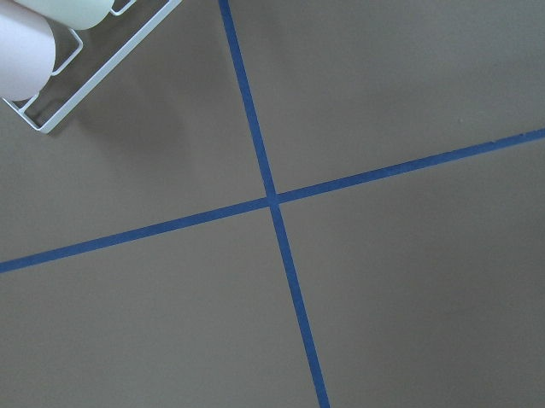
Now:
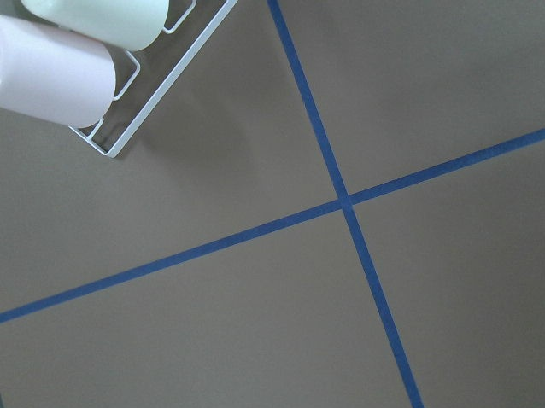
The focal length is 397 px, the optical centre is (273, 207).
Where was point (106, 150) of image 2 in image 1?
[39, 125]
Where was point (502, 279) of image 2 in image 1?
[403, 281]
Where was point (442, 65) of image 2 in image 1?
[371, 84]
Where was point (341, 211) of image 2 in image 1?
[268, 208]
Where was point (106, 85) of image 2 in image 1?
[44, 60]
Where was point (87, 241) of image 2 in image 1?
[9, 216]
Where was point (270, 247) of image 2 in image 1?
[198, 237]
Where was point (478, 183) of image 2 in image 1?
[391, 194]
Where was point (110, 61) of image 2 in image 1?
[51, 37]
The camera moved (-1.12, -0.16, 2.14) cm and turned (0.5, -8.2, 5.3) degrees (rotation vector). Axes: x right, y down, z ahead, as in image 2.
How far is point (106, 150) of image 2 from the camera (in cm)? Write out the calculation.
In image 1: (39, 125)
Lens distortion: small
Corrected for the turn = (39, 125) rotated by (-0.5, 8.2, -5.3) degrees = (105, 152)
Shift in y = 152 - 150 = 2 px, too small to triangulate
Depth ≈ 40.5 cm
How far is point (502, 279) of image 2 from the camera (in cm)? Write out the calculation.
In image 1: (403, 281)
Lens distortion: small
Corrected for the turn = (403, 281) rotated by (-0.5, 8.2, -5.3) degrees = (477, 273)
Shift in x = 477 - 502 = -25 px
Pixels from centre = 477 - 273 = 204 px
Depth = (focal length · move right - pixels from centre · move ahead) / shift = (397 · (-1.12) - 204 · 2.14) / (-25) = (-444.64 - 436.56) / (-25) = -881.2 / (-25) = 35.2 cm
